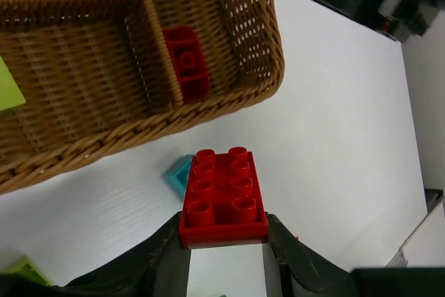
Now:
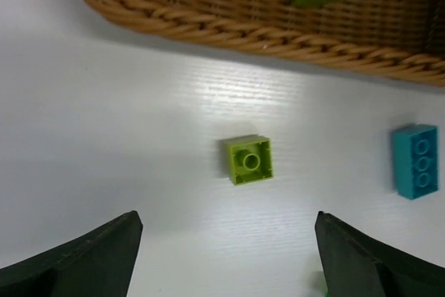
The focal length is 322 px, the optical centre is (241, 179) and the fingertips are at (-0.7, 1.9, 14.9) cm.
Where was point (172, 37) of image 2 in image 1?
out of view
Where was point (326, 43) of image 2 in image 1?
[12, 167]
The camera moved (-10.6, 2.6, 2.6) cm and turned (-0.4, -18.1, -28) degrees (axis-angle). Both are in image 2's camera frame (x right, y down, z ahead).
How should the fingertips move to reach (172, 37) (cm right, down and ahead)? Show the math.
Same point in image 1: out of view, so can't triangulate
Estimated depth ≈ 17.2 cm
Right of the camera = (x − centre x) × depth ÷ focal length = (172 − 241) × 17.2 ÷ 322 = -3.7 cm
Down from the camera = (y − centre y) × depth ÷ focal length = (37 − 179) × 17.2 ÷ 322 = -7.6 cm
Offset = (right, down, depth) − fingertips = (-3.7, -7.6, 17.2) − (-0.7, 1.9, 14.9) = (-3.0, -9.5, 2.3) cm
Between the fingers? no
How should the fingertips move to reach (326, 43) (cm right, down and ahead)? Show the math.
Same point in image 1: (12, 167)
Lens distortion: small
Corrected for the turn = (12, 167) rotated by (0.4, 18.1, 28) degrees = (164, 97)
Parallax in x = 164 − 326 = -162 px
Pixels from centre = 164 − 241 = -77 px
Depth = (focal length × move right − pixels from centre × move ahead) ÷ parallax = (322 × (-10.6) − (-77) × 2.6) ÷ (-162) = (-3413.2 − (-200.2)) ÷ (-162) = -3213 ÷ (-162) = 19.8 cm
Right of the camera = (x − centre x) × depth ÷ focal length = (326 − 241) × 19.8 ÷ 322 = 5.2 cm
Down from the camera = (y − centre y) × depth ÷ focal length = (43 − 179) × 19.8 ÷ 322 = -8.4 cm
Offset = (right, down, depth) − fingertips = (5.2, -8.4, 19.8) − (-0.7, 1.9, 14.9) = (5.9, -10.3, 4.9) cm
Between the fingers? no
